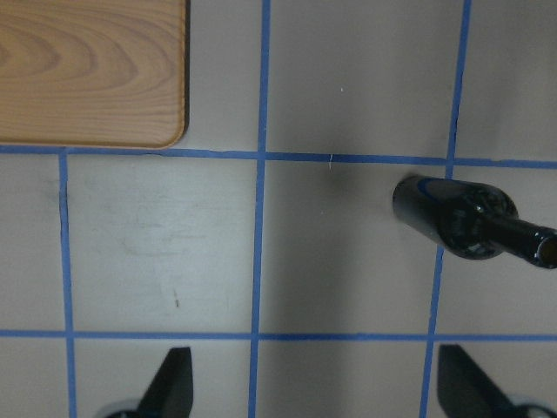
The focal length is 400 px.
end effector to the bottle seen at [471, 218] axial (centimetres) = 19
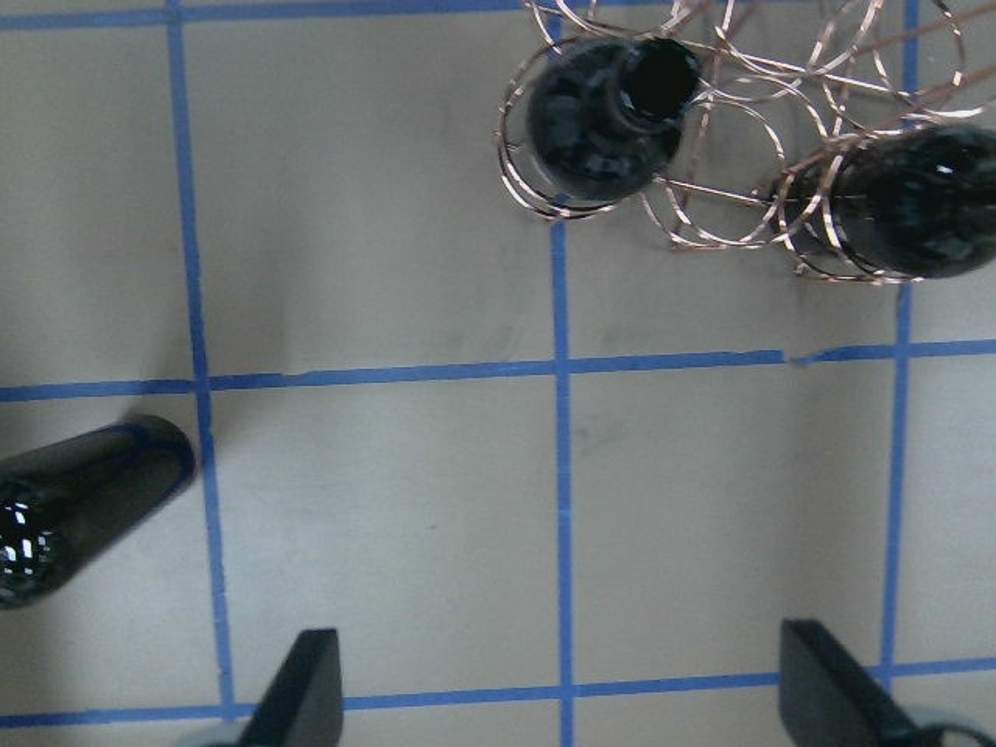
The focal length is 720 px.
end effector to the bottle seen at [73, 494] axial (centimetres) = 19
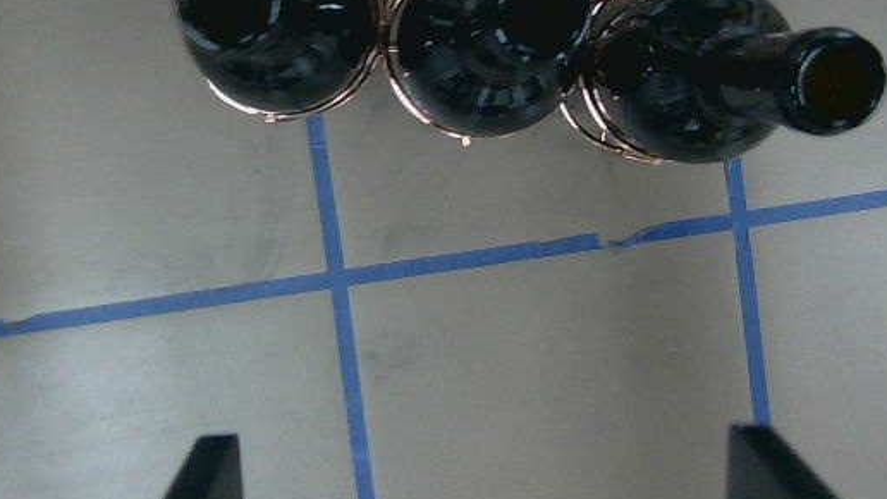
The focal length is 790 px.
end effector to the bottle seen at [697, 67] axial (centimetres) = 13
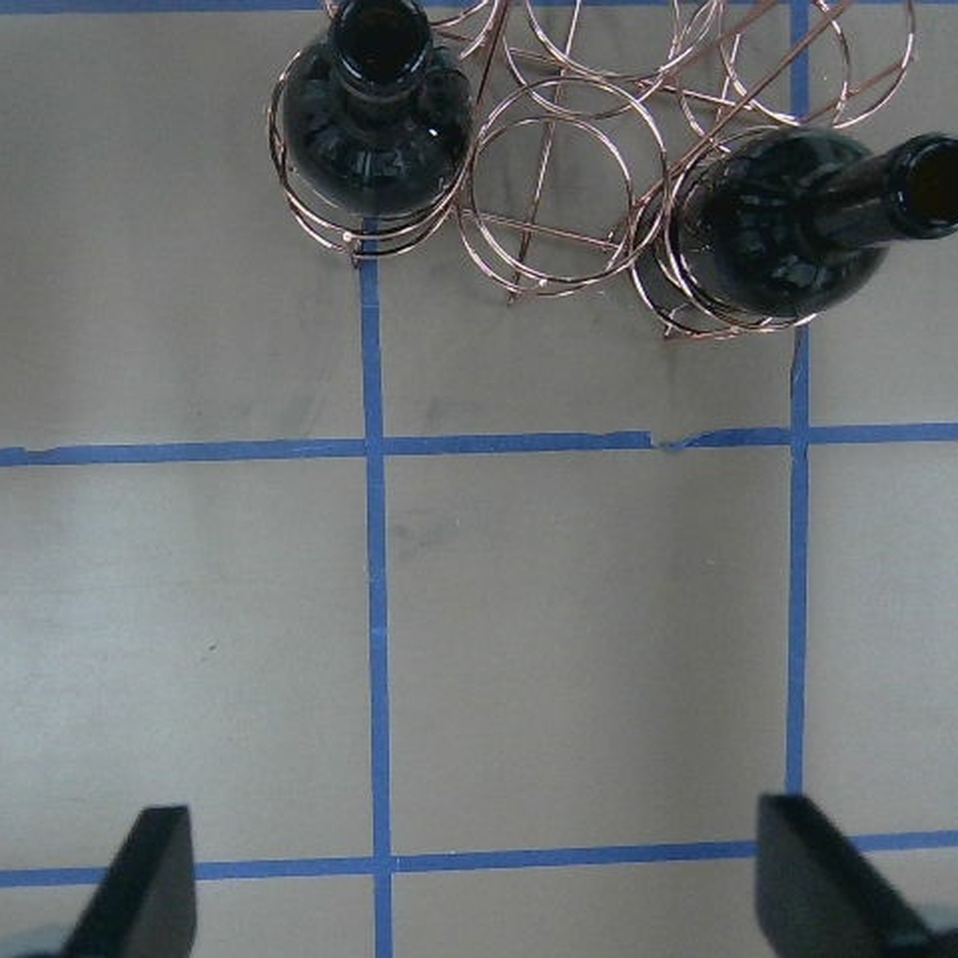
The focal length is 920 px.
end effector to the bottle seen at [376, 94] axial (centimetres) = 11
